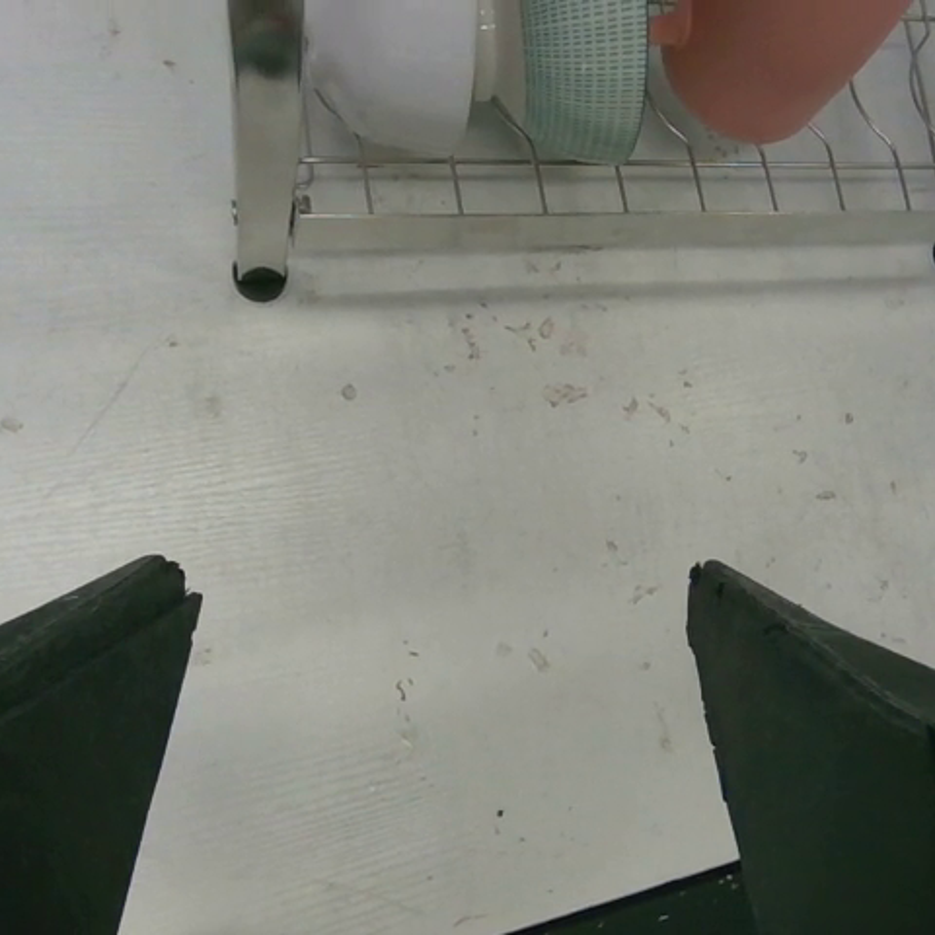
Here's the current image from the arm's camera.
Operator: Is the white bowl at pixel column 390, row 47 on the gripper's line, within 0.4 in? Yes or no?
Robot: no
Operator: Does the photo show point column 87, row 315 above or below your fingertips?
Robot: above
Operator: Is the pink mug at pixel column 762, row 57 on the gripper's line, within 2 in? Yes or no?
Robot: no
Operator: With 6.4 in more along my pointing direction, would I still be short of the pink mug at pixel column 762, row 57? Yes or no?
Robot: yes
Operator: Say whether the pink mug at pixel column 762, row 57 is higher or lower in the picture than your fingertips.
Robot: higher
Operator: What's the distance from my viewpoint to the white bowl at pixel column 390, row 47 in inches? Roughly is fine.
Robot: about 11 in
